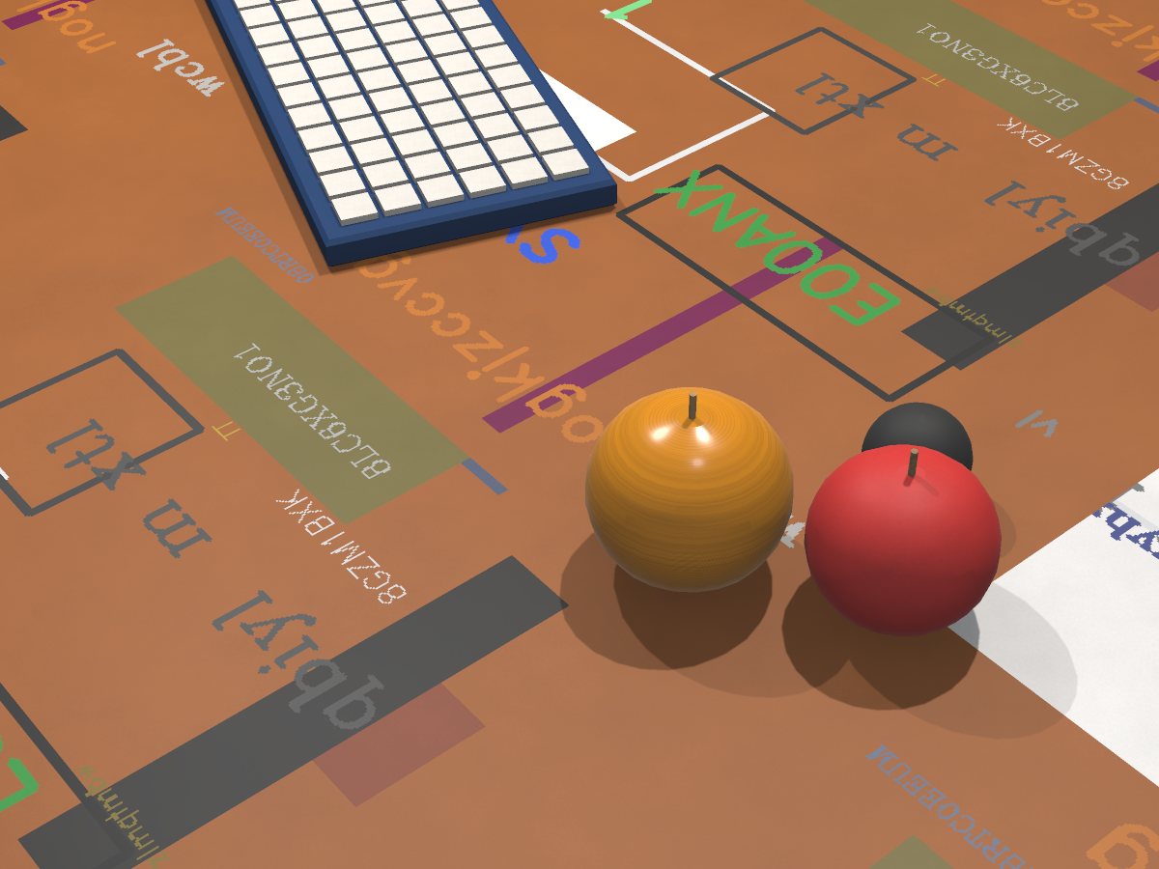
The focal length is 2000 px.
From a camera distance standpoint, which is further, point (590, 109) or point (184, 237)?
point (590, 109)

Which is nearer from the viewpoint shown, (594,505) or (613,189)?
(594,505)

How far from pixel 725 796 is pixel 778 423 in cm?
18.1

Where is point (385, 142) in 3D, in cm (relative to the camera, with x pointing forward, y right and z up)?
(88.1, -8.5, 12.9)

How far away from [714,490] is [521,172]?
0.257 metres

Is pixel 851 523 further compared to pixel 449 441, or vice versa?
pixel 449 441

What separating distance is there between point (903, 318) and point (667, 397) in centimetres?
17.3

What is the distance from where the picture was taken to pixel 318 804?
62.9 centimetres

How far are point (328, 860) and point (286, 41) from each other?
18.37 inches

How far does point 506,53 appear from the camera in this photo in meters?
0.938

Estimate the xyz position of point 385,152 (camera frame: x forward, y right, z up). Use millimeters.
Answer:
(876, -85, 124)

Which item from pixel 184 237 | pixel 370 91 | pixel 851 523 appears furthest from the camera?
pixel 370 91

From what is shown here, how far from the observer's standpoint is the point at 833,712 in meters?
0.656

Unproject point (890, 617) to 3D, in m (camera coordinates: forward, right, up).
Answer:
(0.653, 0.101, -0.060)

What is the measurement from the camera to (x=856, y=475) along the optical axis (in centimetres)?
65.9

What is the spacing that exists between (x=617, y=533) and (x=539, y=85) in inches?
12.69

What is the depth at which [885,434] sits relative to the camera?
2.320 feet

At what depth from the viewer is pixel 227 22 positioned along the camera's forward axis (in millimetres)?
967

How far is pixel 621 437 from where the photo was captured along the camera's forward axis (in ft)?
2.196

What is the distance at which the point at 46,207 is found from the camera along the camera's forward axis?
34.46 inches

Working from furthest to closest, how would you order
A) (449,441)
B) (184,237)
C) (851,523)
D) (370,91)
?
(370,91)
(184,237)
(449,441)
(851,523)

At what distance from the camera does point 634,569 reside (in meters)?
0.675

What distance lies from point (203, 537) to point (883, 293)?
298mm
